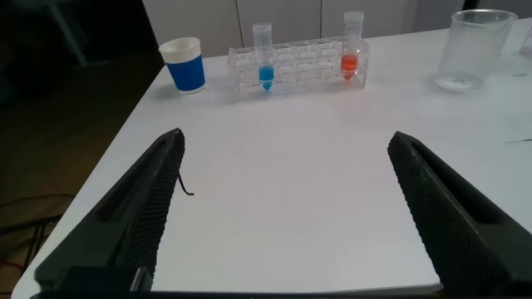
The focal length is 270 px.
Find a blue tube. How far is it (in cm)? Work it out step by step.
Pixel: (265, 57)
Edge pixels: (261, 22), (265, 89)
Apparent size = √((265 - 261)² + (89 - 22)²) = 67 px
Real size ≈ 11.1 cm
Depth = focal length × real size / apparent size = 270 × 11.1 / 67 = 44.7 cm
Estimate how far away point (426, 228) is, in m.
0.09
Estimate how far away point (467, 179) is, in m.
0.30
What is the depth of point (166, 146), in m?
0.10
